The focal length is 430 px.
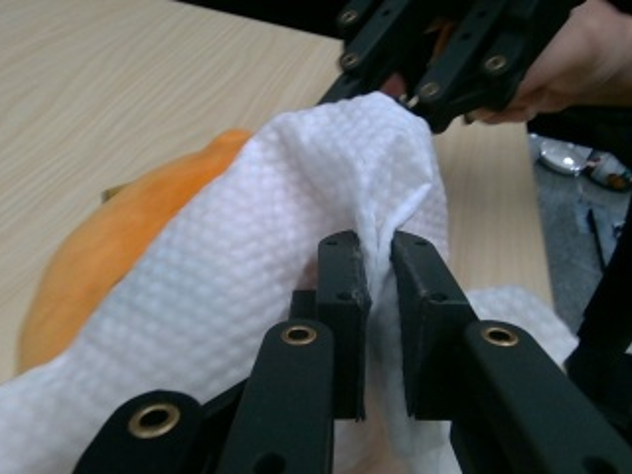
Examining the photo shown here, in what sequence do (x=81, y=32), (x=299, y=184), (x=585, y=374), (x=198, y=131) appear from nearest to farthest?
(x=299, y=184) < (x=198, y=131) < (x=585, y=374) < (x=81, y=32)

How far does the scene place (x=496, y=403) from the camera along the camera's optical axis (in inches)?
2.15

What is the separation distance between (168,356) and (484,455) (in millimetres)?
66

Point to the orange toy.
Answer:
(111, 237)

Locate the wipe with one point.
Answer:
(311,237)

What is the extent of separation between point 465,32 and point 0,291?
22.4cm

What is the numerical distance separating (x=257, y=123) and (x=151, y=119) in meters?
0.075

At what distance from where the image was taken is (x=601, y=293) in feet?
1.380

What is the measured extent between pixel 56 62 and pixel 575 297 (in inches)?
48.71

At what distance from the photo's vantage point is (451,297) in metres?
0.075

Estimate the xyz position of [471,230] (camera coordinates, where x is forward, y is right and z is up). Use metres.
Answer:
(0.266, 0.098, 0.004)

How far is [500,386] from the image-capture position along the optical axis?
0.056 m

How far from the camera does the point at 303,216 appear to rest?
0.113 metres

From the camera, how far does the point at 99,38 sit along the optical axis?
0.389 meters

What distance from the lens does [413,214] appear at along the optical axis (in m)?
0.115

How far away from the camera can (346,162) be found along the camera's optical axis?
0.109 meters

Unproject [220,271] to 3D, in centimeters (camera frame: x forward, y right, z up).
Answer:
(9.9, -2.2, -0.8)

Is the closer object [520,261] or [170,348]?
[170,348]

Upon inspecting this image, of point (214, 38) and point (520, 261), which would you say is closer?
point (520, 261)
